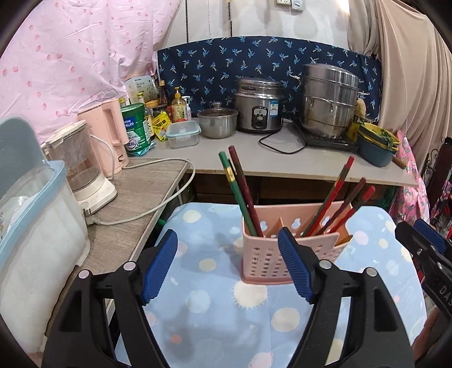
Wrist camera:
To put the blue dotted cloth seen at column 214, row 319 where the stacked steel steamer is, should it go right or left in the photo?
right
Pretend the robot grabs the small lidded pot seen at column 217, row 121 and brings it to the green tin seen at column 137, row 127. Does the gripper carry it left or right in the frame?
left
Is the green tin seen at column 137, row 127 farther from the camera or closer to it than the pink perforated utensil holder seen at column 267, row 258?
farther
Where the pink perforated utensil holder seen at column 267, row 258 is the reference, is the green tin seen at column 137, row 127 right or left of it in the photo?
left
